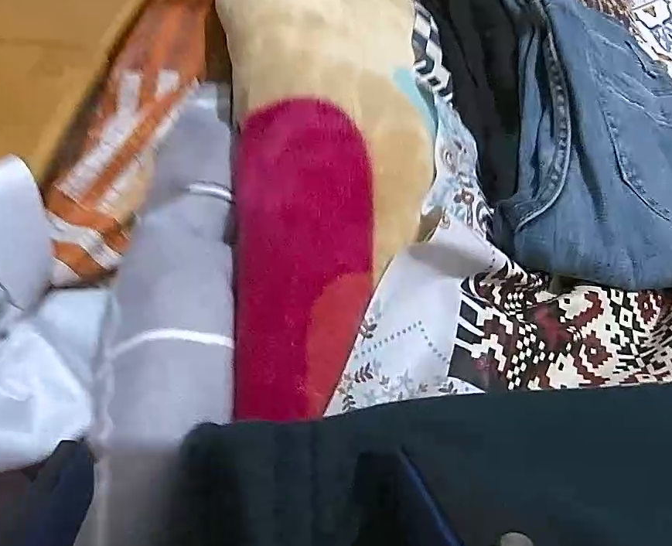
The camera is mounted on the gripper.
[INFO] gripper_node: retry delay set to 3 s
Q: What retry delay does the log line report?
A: 3 s
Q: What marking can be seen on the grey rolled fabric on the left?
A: It has thin white stripes running across it.
Q: Of the spot at [445, 321] and the spot at [149, 458], which lies nearer to the camera?
A: The spot at [149, 458].
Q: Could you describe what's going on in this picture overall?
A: Various folded and rolled fabrics lie close together, including denim, a grey roll and a plush cream piece with a deep pink shape. Several patterned cloths are tucked among them, and a dark item fills the bottom of the view. A bit of a wood-coloured surface shows at the top left.
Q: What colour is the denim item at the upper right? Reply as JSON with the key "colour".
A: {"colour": "blue"}
Q: I'd like to know which is nearer the camera: the black garment at [468, 43] or the cream-and-pink blanket at [313, 135].
A: The cream-and-pink blanket.
